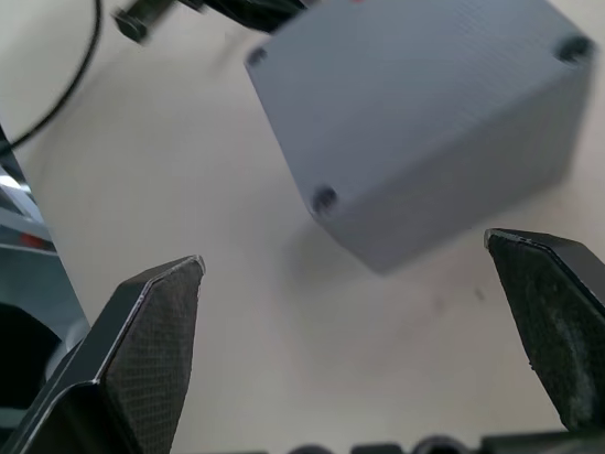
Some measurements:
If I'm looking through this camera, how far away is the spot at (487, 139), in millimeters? 110 millimeters.
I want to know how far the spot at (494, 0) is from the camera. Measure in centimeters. 11.1 centimeters.
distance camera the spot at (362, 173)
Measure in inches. 4.4 inches.
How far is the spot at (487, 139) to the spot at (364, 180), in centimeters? 3.4 centimeters.
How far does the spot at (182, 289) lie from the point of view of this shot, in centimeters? 9.4 centimeters.
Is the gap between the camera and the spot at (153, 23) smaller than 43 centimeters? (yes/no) Yes.
